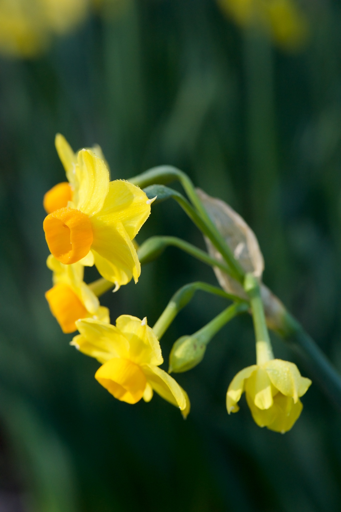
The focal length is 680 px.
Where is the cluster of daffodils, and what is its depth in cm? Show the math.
Location: (131, 341)
Opposite edges: (45, 195), (276, 431)
Span in the image = √((276 − 45)² + (431 − 195)²) = 330 px
Real span ≈ 7.6 cm
Distance from the camera = focal length × real span / span in the image = 680 × 7.6 / 330 = 15.7 cm
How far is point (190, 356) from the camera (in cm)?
16.1
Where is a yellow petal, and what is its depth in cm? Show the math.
Location: (91, 183)
Opposite edges: (89, 150), (91, 216)
Span in the image = √((91 − 89)² + (216 − 150)²) = 66 px
Real span ≈ 1.5 cm
Distance from the camera = focal length × real span / span in the image = 680 × 1.5 / 66 = 15.5 cm
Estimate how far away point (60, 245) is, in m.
0.152
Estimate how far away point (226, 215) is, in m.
0.195
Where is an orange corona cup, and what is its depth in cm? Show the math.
Location: (68, 234)
Opposite edges: (62, 208), (74, 262)
Span in the image = √((74 − 62)² + (262 − 208)²) = 55 px
Real span ≈ 1.3 cm
Distance from the camera = focal length × real span / span in the image = 680 × 1.3 / 55 = 16.1 cm
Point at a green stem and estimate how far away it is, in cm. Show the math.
Location: (193, 213)
Opposite edges: (154, 167), (244, 275)
Span in the image = √((244 − 154)² + (275 − 167)²) = 141 px
Real span ≈ 3.5 cm
Distance from the camera = focal length × real span / span in the image = 680 × 3.5 / 141 = 16.9 cm
